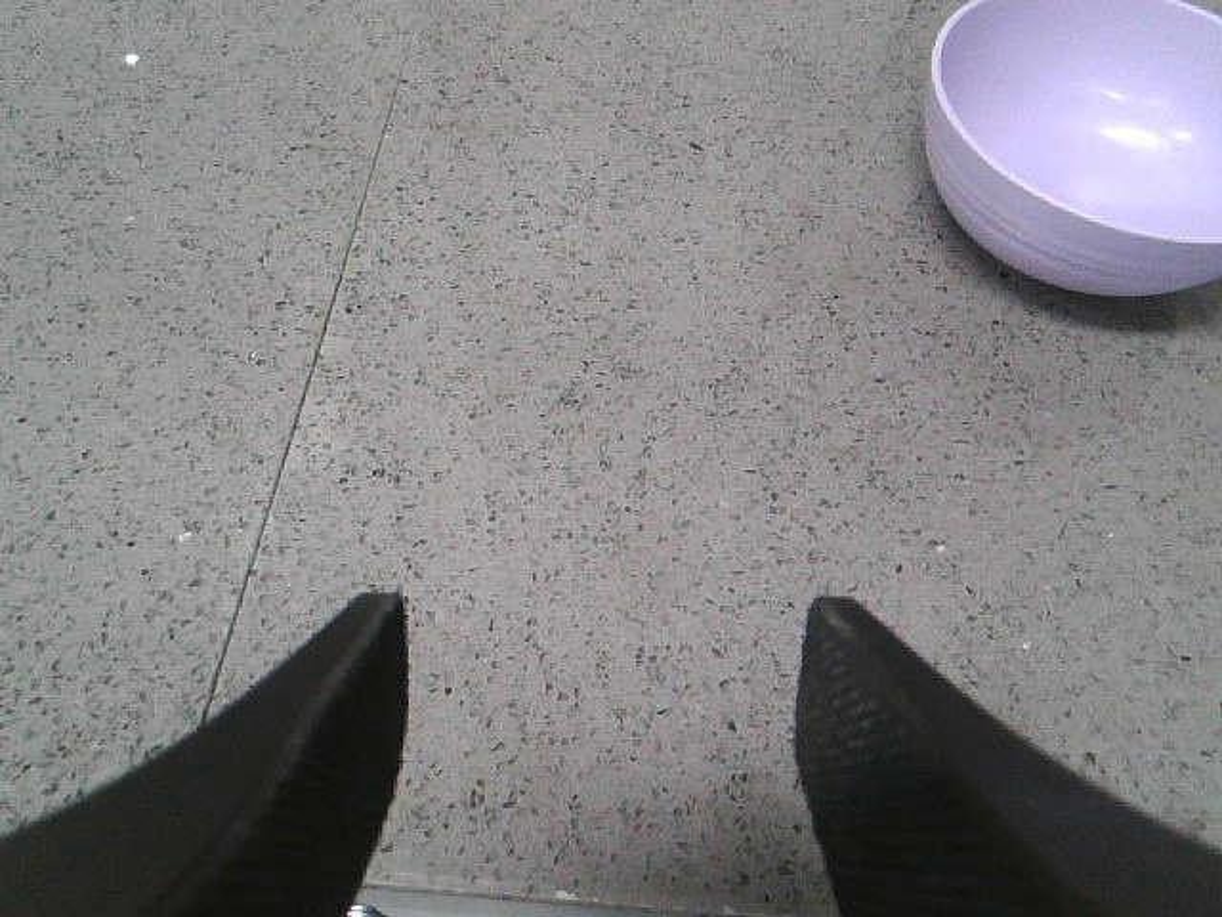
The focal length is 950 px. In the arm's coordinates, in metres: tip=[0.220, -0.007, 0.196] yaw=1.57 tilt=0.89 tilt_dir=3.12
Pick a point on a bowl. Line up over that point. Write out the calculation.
Bowl: at (1075, 109)
Going straight down, the gripper lands at: (582, 824)
Gap right in the picture ≈ 0.186 m
Gap up in the picture ≈ 0.260 m
Picture right, in the arm's axes = (cos(yaw), sin(yaw)) = (cos(1.57), sin(1.57)) = (0.001, 1.000)
Picture up, in the arm's axes = (-sin(yaw), cos(yaw)) = (-1.000, 0.001)
Move = gap right · picture right + gap up · picture up = 0.186 · (0.001, 1.000) + 0.260 · (-1.000, 0.001) = (-0.260, 0.186) m
New position = tip + move = (0.220, -0.007) + (-0.260, 0.186) = (-0.040, 0.179) m
Length of the move = √((-0.260)² + 0.186²) = 0.320 m
Lined up before the move (within 0.02 m)? 0.320 ≥ 0.02, so no
